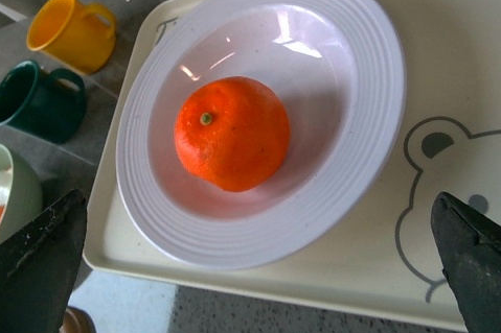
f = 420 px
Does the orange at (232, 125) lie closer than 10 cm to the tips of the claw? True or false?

false

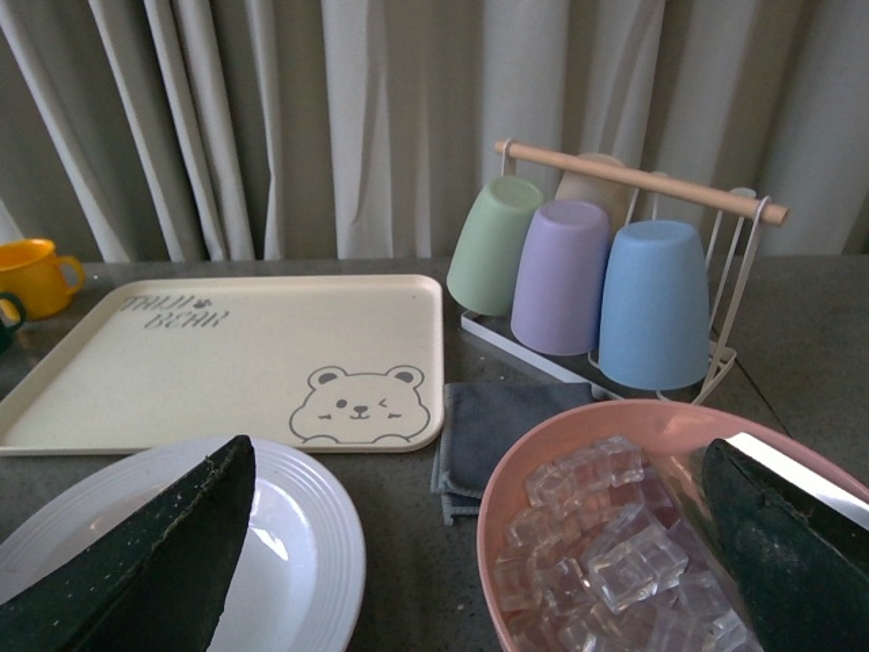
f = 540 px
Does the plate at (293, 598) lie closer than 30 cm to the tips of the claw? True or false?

true

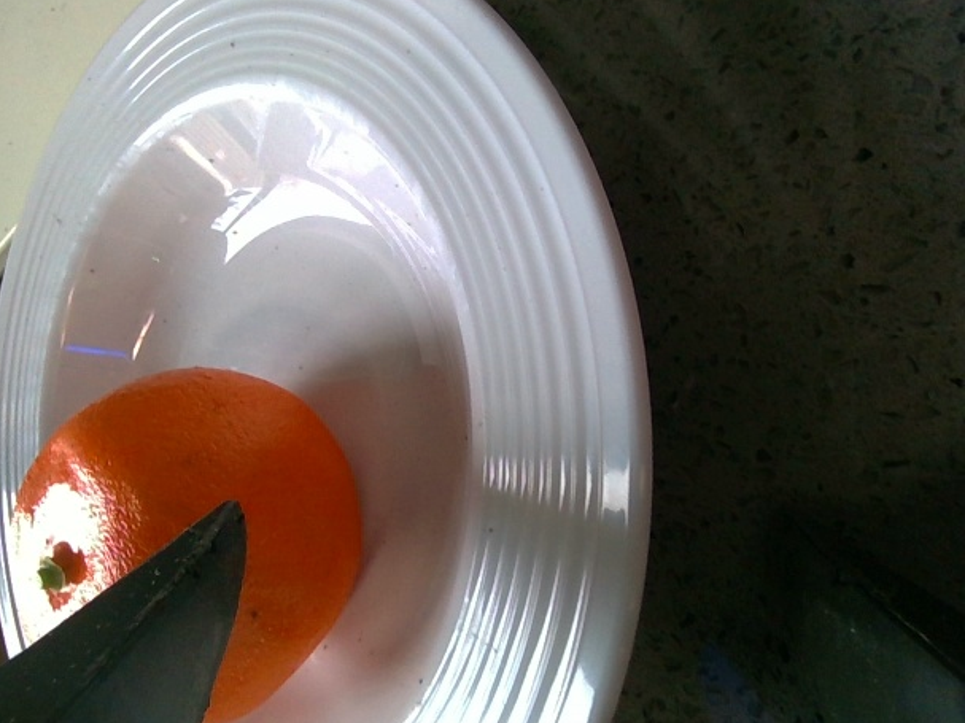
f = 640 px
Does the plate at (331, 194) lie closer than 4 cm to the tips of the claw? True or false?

false

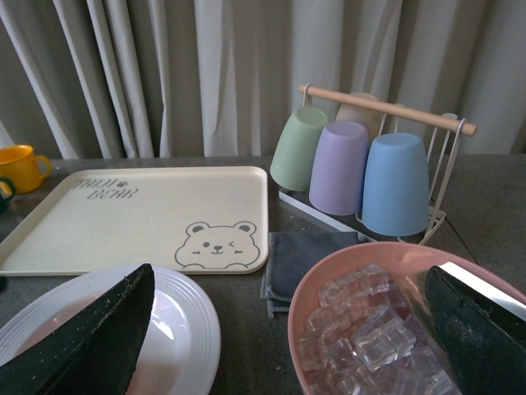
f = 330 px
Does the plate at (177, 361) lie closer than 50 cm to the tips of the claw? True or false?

true

